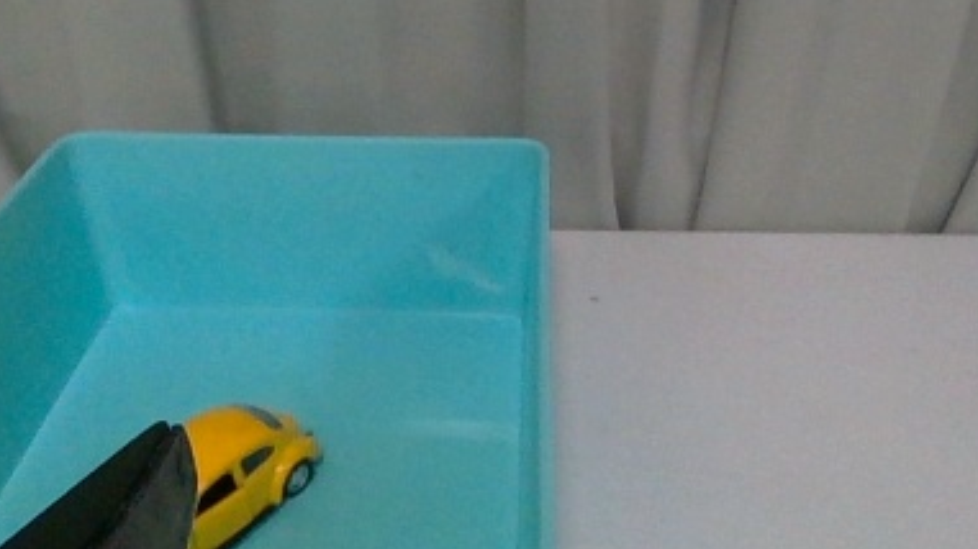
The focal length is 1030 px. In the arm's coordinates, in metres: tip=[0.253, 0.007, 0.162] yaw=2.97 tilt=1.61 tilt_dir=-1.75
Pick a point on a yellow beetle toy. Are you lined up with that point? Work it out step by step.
Yellow beetle toy: at (237, 473)
Spot straight below the gripper: below the image
Gap right in the image ≈ -0.099 m
Gap up in the image ≈ 0.210 m
Image right, in the arm's axes = (cos(yaw), sin(yaw)) = (cos(2.97), sin(2.97)) = (-0.985, 0.171)
Image up, in the arm's axes = (-sin(yaw), cos(yaw)) = (-0.171, -0.985)
Move = gap right × image right + gap up × image up = -0.099 × (-0.985, 0.171) + 0.210 × (-0.171, -0.985) = (0.062, -0.224) m
Goal = tip + move = (0.253, 0.007) + (0.062, -0.224) = (0.315, -0.217) m
Distance to move = √(0.062² + (-0.224)²) = 0.232 m
Lined up (within 0.02 m)? 0.232 ≥ 0.02, so no
